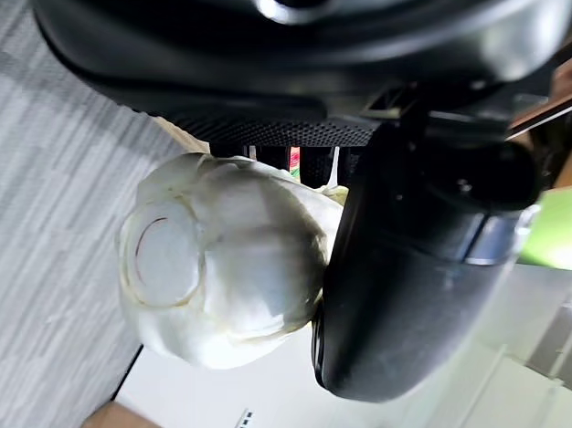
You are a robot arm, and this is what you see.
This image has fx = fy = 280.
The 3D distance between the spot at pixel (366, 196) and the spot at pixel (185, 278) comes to 56mm.
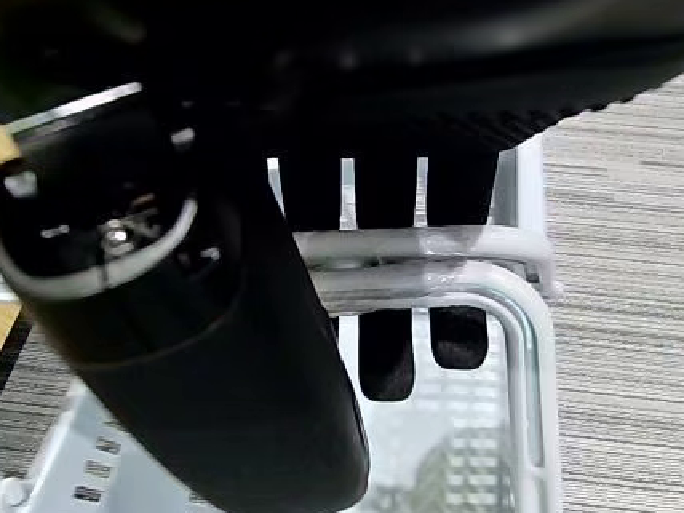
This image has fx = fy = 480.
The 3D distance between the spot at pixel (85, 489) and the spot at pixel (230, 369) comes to 258mm.
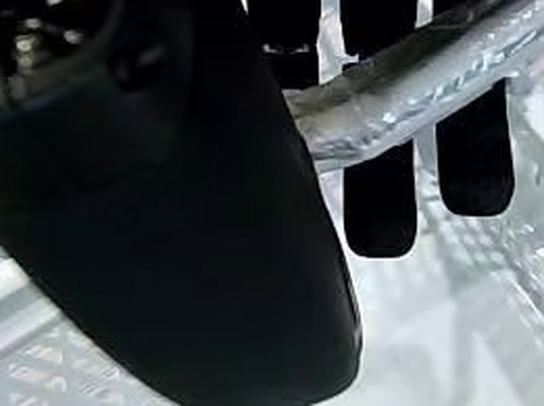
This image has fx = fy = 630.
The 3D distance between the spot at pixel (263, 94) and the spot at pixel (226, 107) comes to 6mm.
